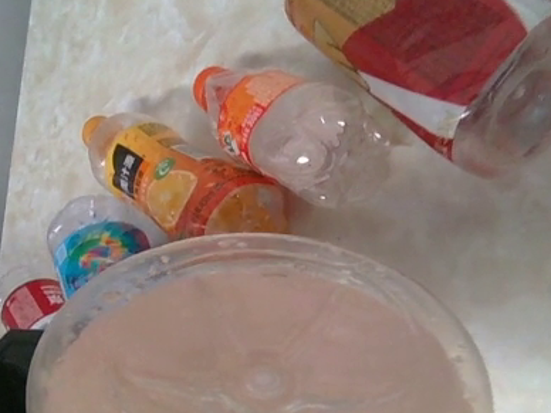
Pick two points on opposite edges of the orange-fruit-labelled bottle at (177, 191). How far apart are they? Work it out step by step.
Actual span ≈ 5.0 cm
Edges: (160, 225), (198, 152)
Span in the image = √((198 − 160)² + (225 − 152)²) = 82 px
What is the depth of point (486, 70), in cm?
19.3
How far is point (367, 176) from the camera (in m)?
0.28
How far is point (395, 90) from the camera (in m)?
0.22
